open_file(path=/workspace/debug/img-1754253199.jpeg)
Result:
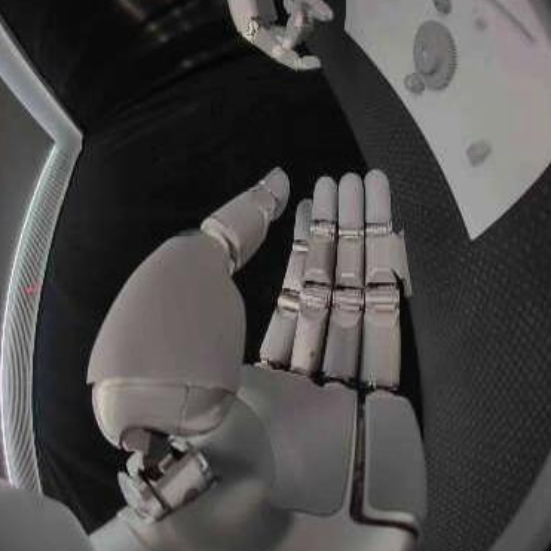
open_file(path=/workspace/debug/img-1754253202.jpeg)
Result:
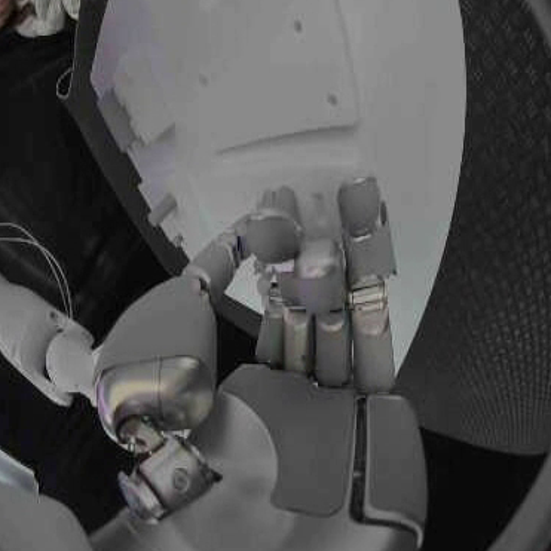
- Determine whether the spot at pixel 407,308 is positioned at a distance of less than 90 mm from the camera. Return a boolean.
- False
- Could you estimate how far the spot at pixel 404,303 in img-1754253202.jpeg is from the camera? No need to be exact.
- Approx. 138 mm.
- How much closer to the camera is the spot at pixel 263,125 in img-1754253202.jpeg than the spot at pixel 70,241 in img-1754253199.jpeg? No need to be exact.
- 676 mm.
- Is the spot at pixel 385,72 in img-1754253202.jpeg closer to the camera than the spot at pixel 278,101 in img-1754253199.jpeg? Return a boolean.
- True
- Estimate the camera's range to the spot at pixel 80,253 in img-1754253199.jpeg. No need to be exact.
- Approx. 754 mm.
